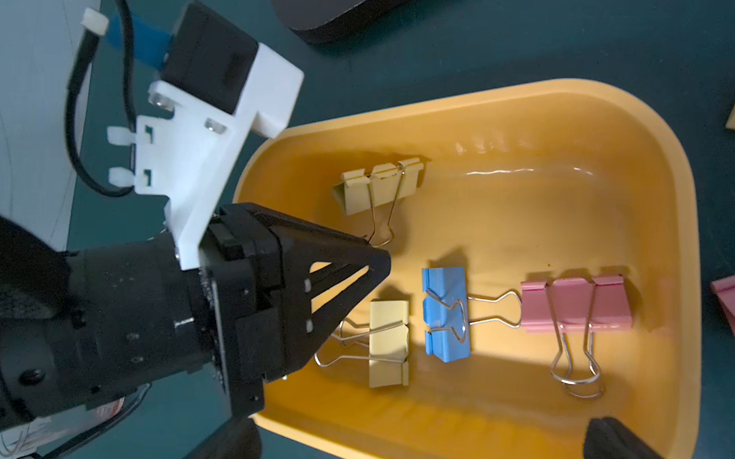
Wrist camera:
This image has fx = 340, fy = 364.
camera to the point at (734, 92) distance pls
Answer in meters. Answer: 0.155 meters
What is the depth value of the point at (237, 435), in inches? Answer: 3.6 inches
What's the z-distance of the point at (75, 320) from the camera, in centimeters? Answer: 13.8 centimeters
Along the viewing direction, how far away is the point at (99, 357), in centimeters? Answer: 14.0 centimeters
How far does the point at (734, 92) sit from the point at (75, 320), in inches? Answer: 12.1 inches
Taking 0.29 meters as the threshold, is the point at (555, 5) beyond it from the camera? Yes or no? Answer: no
